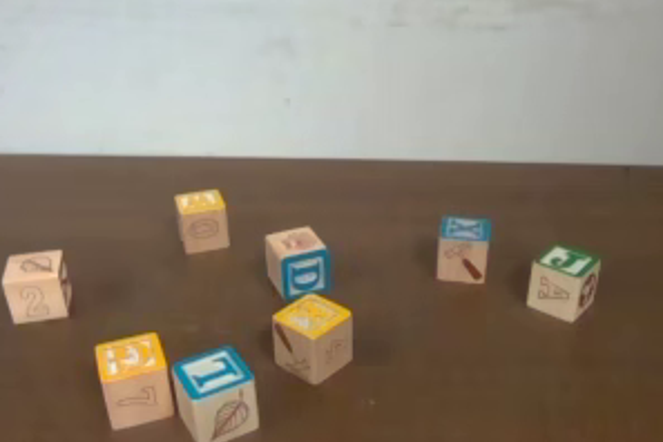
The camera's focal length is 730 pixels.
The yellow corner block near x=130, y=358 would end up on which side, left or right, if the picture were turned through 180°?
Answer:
right
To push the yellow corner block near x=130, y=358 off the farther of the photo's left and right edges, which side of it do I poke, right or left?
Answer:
left
